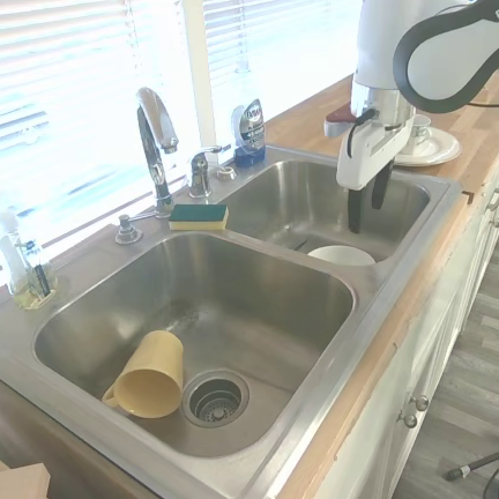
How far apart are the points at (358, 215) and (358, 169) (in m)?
0.108
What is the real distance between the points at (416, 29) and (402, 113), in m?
0.146
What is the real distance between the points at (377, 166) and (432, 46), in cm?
21.3
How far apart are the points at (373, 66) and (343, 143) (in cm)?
10.4
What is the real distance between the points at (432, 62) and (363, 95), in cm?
14.9
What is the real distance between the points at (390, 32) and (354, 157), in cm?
15.5
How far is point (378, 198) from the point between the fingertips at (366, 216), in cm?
4.3
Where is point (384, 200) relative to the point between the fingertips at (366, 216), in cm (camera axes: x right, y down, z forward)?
3.2, -2.8, 1.5
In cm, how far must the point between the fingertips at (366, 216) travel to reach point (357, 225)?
5.0
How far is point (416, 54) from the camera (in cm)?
47.3
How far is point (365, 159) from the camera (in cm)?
60.5
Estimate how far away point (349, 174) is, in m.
0.609
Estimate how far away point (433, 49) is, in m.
0.462
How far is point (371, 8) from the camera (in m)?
0.553
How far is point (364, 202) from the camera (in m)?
0.678
